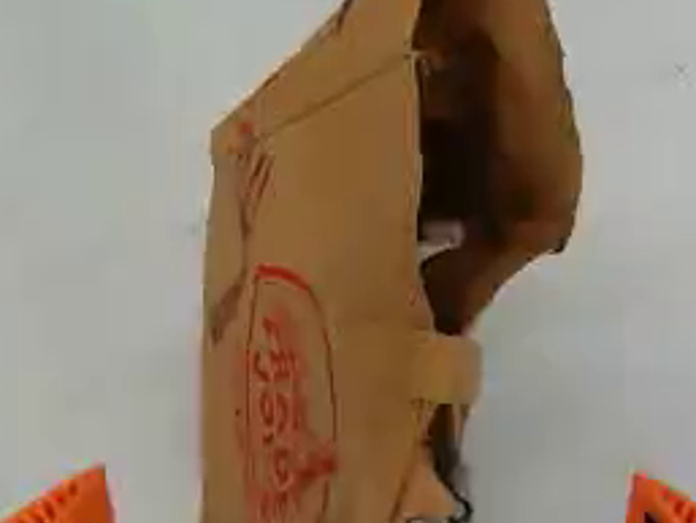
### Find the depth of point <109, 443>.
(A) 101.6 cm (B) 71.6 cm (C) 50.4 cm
C

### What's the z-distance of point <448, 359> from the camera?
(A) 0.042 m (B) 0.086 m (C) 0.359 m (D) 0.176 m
D

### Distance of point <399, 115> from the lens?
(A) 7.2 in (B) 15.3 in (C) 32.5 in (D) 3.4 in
A

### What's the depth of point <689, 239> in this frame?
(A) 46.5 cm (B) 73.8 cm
A

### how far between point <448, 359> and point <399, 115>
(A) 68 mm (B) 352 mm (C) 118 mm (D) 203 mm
A

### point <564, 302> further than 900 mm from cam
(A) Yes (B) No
B

